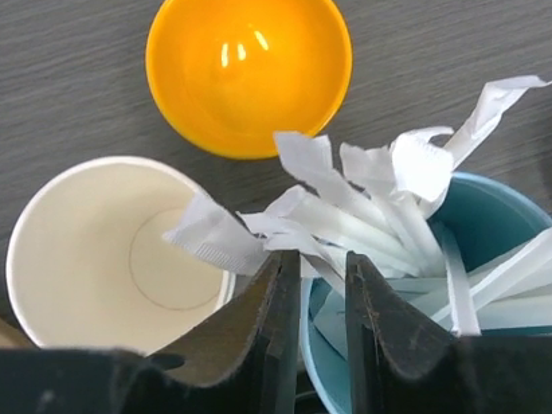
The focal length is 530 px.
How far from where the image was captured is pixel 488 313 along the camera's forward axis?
0.656 ft

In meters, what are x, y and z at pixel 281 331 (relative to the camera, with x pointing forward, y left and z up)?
(0.092, -0.001, -0.021)

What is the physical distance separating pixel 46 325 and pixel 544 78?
322 millimetres

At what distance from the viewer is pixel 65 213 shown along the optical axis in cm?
23.3

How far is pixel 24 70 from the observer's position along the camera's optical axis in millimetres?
359

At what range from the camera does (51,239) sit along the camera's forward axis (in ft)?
0.758

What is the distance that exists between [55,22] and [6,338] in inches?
7.97

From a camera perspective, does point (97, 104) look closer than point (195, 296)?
No

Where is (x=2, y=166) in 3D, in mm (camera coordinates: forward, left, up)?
(355, 174, 26)

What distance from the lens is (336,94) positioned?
11.23 inches

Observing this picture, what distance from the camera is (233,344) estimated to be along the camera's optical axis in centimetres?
8.4

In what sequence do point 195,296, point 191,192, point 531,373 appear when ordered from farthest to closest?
point 195,296 → point 191,192 → point 531,373

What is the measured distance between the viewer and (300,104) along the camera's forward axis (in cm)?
32.2

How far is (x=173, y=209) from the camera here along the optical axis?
12.63 inches

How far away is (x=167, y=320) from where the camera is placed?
30.6cm

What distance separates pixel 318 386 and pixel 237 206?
0.178 meters

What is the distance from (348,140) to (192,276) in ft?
0.423

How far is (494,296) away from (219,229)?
108mm

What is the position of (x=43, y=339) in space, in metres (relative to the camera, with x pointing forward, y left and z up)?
(0.218, 0.091, -0.052)

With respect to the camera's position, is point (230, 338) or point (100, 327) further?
point (100, 327)

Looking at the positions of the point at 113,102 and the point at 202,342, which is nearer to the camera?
the point at 202,342

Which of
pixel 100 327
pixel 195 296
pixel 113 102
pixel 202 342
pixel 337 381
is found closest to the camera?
pixel 202 342

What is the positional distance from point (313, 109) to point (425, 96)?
83 millimetres
